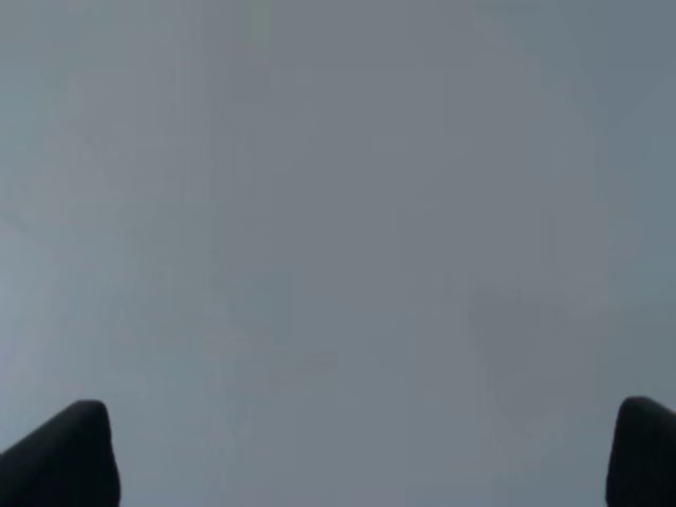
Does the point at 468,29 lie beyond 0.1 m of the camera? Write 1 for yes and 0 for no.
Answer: 1
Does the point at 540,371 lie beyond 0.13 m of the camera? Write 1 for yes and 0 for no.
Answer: 1
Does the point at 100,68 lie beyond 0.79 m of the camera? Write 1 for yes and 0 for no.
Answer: 0
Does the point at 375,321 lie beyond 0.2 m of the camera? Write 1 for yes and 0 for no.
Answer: 1
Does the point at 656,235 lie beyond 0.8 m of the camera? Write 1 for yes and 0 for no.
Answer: 0
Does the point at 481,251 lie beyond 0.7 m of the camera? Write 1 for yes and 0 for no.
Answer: 0
